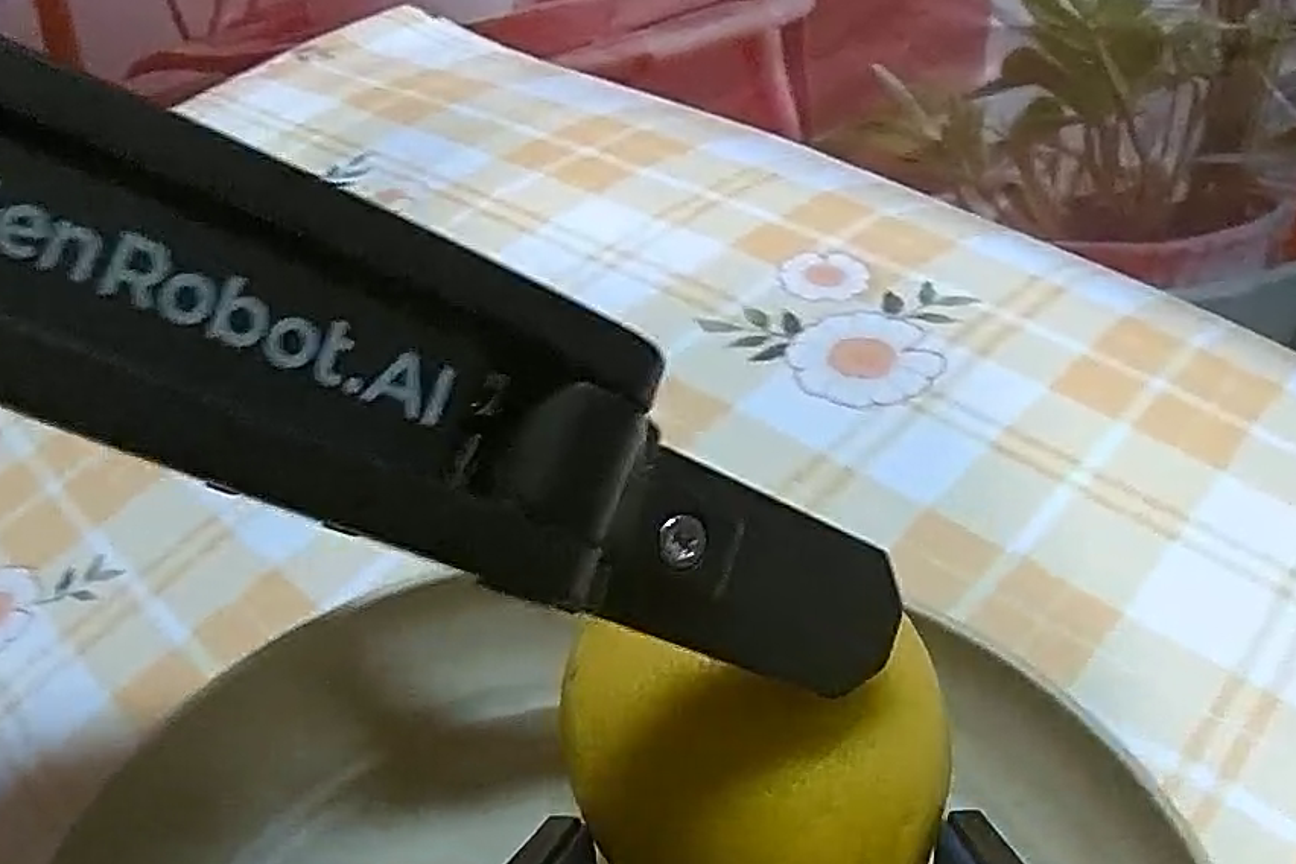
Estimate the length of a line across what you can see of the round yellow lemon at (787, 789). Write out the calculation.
Physical size ~ 4.6 cm
Opposite edges: (574, 790), (947, 789)
Size in pixels = sqrt((947 - 574)**2 + (790 - 789)**2) = 373 px
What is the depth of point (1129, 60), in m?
0.655
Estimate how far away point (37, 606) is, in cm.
23.8
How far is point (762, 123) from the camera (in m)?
0.635
